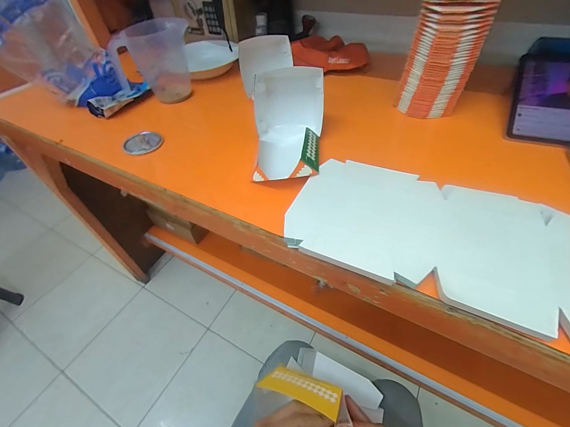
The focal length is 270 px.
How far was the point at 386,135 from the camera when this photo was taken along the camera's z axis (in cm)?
52.8

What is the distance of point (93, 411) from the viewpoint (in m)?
0.93

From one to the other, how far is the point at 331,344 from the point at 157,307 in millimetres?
754

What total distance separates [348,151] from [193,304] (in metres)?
0.97

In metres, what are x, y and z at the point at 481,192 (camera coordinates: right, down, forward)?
(0.272, -0.028, 0.372)

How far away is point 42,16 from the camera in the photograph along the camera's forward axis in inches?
18.89

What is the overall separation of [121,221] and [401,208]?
1.05 meters

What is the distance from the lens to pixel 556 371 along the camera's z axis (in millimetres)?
264

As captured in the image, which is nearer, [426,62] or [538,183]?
[538,183]

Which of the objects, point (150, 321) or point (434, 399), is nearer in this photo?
point (434, 399)

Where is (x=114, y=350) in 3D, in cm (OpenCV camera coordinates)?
(-67.3, 54.1, 106.3)

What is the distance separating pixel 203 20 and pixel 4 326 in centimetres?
141.4

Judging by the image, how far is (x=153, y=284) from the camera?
1236 mm

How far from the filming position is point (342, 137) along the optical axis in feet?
1.78

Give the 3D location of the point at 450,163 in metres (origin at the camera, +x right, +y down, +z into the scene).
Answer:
(0.294, -0.089, 0.479)

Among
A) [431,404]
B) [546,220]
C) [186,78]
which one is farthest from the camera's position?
[431,404]

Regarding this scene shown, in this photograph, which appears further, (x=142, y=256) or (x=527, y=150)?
(x=142, y=256)

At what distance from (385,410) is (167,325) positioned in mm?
939

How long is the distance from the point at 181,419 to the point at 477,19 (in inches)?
49.94

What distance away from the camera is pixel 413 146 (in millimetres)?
507

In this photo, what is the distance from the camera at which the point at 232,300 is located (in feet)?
3.83

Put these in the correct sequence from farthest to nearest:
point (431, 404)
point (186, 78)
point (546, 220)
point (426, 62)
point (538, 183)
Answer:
point (431, 404) → point (186, 78) → point (426, 62) → point (538, 183) → point (546, 220)

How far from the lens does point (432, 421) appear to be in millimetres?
865
